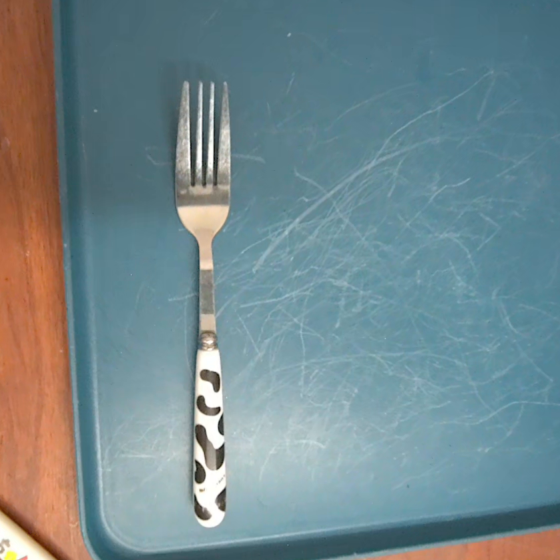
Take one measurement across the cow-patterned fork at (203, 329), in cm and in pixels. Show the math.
Real size ≈ 18.2 cm
Edge pixels: (203, 85), (203, 525)
Apparent size = 525 − 85 = 440 px
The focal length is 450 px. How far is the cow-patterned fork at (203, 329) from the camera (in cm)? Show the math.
Depth = focal length × real size / apparent size = 450 × 18.2 / 440 = 18.6 cm
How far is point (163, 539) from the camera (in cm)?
22.3
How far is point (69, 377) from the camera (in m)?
0.201
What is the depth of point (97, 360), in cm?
19.8
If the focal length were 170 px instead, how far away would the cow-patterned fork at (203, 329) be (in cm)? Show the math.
Depth = focal length × real size / apparent size = 170 × 18.2 / 440 = 7.0 cm
